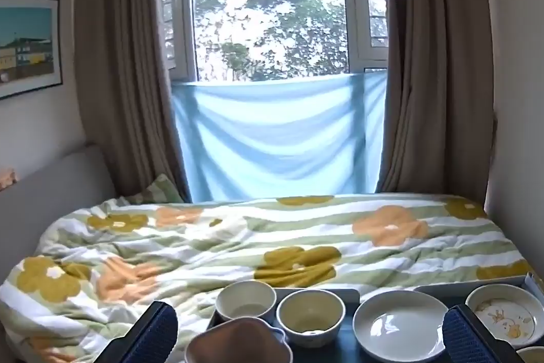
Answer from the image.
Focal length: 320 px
Q: If the robot picked up the blue cloth at <301, 136>, would it need to carry it left or right to reach the dish at <398, 326>?
A: right
Q: To end up at the dish at <398, 326>, should the bowl at <310, 317> be nudged left or right?
A: right
Q: quick depth q: does the bowl at <310, 317> need to go farther from the cam or closer to the cam to get to the blue cloth at <301, 136>?
A: farther
Q: The blue cloth at <301, 136> won't move. To reach it, does the dish at <398, 326> go up or down in the image?
A: up
